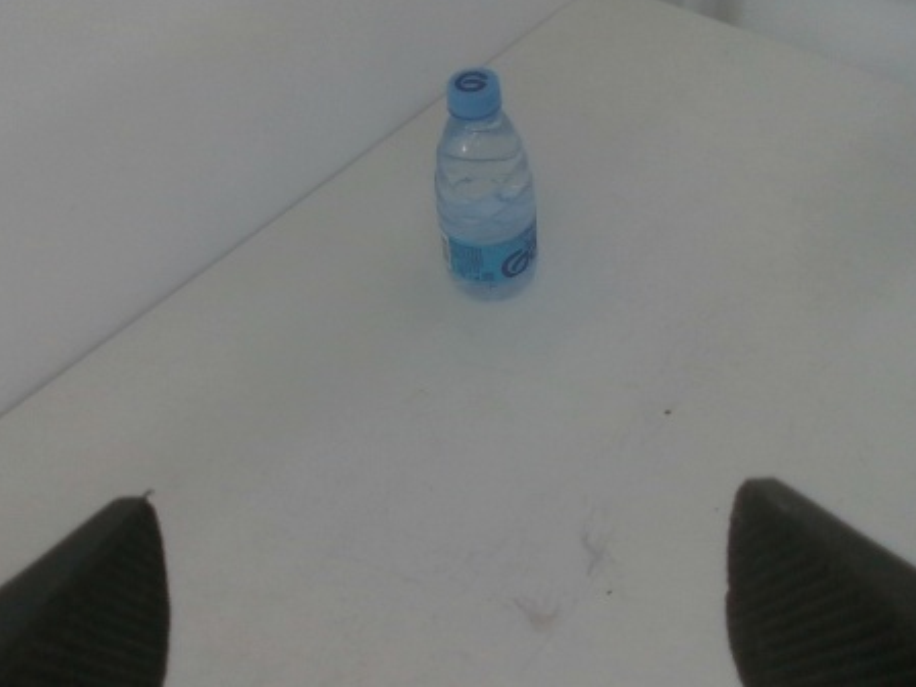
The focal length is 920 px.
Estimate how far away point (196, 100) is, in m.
0.633
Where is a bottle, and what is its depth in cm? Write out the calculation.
Location: (482, 176)
Endpoints: (435, 189), (530, 178)
Size in pixels = sqrt((530 - 435)**2 + (189 - 178)**2) = 96 px
Real size ~ 6.1 cm
Depth = focal length * real size / size in pixels = 920 * 6.1 / 96 = 58.5 cm
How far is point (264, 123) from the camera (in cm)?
68.3
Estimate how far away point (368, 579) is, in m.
0.526
